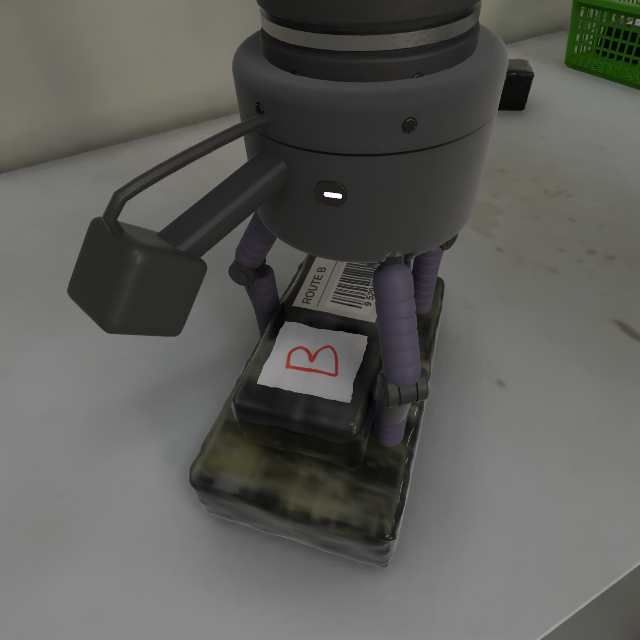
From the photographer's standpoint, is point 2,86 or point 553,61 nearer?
point 2,86

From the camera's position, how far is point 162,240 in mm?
124

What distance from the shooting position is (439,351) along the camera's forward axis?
31.5cm

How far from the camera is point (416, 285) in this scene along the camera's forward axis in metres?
0.252

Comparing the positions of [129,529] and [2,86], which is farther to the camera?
[2,86]

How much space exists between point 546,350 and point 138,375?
0.904 feet

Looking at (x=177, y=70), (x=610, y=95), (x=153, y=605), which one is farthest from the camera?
(x=610, y=95)

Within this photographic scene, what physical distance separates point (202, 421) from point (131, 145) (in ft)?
1.339

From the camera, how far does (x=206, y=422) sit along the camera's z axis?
11.24 inches

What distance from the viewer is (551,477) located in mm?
251

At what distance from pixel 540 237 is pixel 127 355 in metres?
0.344

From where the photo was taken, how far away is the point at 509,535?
23.2 centimetres

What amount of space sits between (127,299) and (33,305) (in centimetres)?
31.4

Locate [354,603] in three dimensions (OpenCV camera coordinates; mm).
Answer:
(16, 132, 215)

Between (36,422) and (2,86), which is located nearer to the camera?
(36,422)

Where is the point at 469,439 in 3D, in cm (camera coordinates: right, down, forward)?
(8.7, 6.9, 26.9)

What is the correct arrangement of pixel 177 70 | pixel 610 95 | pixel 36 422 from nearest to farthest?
pixel 36 422 → pixel 177 70 → pixel 610 95

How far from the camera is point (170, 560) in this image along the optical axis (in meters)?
0.232

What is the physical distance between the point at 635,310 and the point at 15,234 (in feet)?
1.732

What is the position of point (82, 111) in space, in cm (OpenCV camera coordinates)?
(-26.8, -23.5, 52.2)

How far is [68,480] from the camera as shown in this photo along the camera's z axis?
0.866 ft

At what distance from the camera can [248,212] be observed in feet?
0.434

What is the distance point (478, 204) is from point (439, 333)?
0.171m
